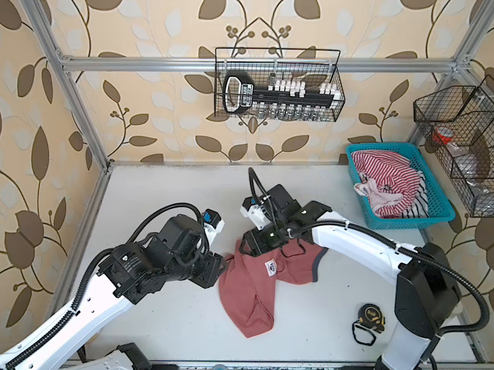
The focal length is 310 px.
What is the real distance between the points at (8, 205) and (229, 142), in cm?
72.3
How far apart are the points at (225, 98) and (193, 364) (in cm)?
70.8
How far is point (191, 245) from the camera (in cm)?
53.1
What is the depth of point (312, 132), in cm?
115.3
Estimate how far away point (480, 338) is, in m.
0.86
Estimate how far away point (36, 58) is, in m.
0.87
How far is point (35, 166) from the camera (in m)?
0.85
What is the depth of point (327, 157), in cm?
122.8
